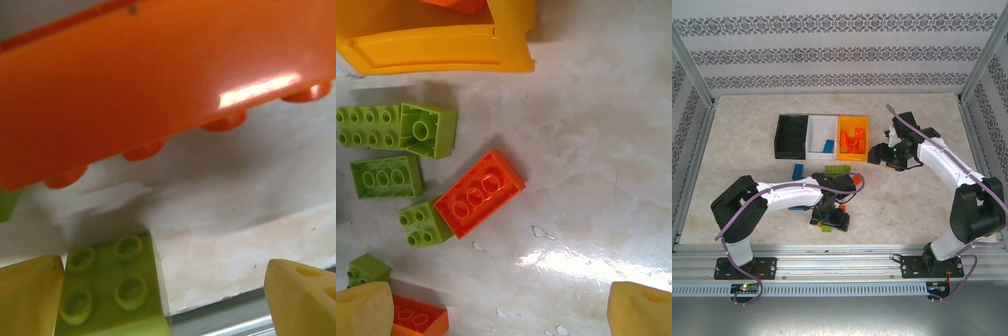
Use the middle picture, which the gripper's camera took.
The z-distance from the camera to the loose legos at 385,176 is 10 inches.
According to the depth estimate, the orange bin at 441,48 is 7 inches from the camera.
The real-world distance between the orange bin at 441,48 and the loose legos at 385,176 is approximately 5 inches.
